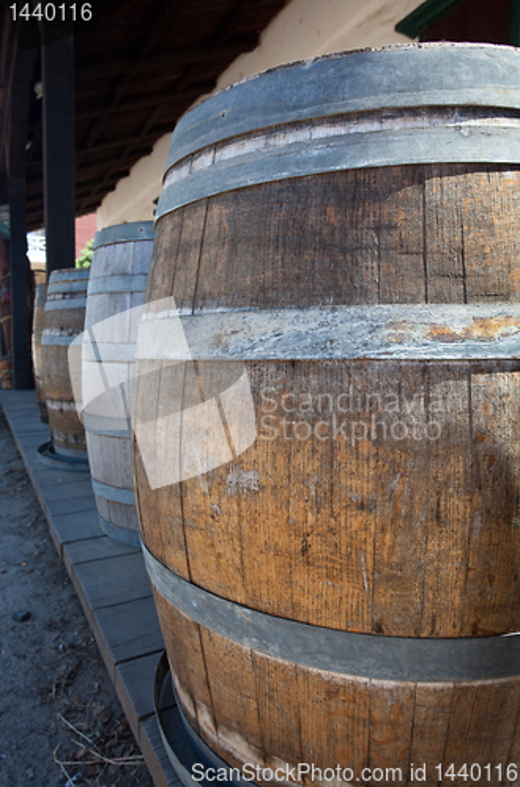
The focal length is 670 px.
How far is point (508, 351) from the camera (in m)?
0.95
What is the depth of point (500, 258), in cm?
96.2
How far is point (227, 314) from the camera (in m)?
1.04
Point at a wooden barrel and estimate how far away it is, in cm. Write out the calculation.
Location: (114, 367)
Edge pixels: (107, 534), (117, 225)
Apparent size = sqrt((117 - 107)**2 + (534 - 225)**2) = 309 px
Real size ~ 89.3 cm
Distance = focal length * real size / apparent size = 670 * 89.3 / 309 = 193.6 cm
